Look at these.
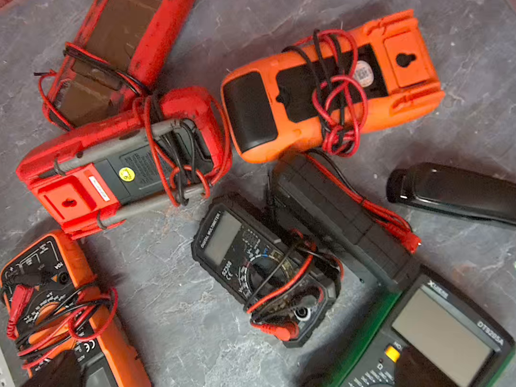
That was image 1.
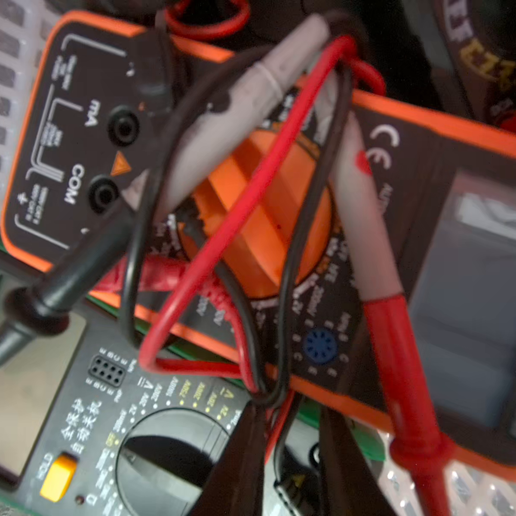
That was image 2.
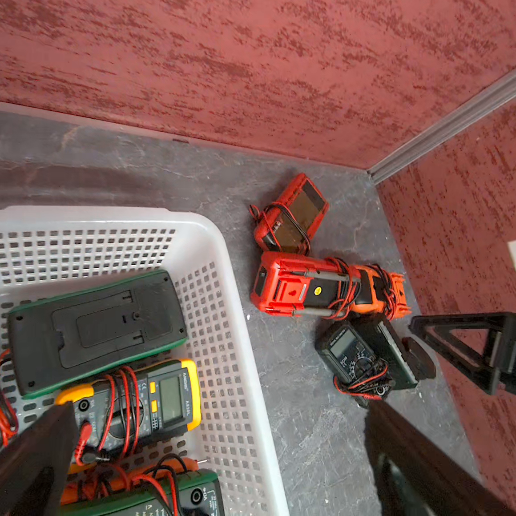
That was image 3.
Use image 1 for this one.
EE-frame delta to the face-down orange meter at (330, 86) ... 2.9 inches to the right, then 1.6 inches up, then 7.5 inches forward.
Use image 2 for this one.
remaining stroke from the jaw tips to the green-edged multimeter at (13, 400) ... 0.4 inches.
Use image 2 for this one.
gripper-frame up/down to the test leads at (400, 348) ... 1.6 inches up.
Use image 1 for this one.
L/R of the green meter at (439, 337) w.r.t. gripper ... Right.
